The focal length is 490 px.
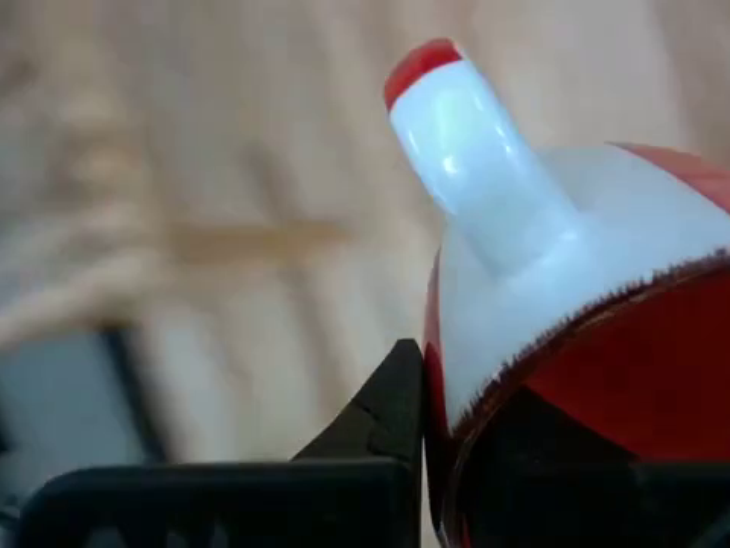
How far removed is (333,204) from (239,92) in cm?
12.0

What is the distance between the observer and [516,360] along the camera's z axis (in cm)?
6.9

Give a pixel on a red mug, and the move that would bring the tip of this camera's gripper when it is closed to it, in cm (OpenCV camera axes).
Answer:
[613,259], offset (2.1, -2.2, -3.9)

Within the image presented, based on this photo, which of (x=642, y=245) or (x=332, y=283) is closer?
(x=642, y=245)

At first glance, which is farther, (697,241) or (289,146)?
(289,146)

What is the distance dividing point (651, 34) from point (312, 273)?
11.95 inches

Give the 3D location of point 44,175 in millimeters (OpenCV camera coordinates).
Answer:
(-302, -93, 478)

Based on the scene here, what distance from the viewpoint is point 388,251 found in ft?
1.362

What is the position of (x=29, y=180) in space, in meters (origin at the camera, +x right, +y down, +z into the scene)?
(-0.318, -0.089, 0.480)

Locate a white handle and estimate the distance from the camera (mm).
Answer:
(469,137), 74 mm

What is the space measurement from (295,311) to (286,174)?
0.121 m

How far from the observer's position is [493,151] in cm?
7.5

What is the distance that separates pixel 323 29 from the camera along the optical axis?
369 mm

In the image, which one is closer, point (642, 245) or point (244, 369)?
point (642, 245)

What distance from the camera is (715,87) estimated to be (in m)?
0.261

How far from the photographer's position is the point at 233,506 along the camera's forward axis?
0.118ft

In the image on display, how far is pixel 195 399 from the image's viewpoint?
18.98 inches

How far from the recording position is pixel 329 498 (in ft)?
0.116

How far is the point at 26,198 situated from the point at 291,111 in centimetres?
27.4
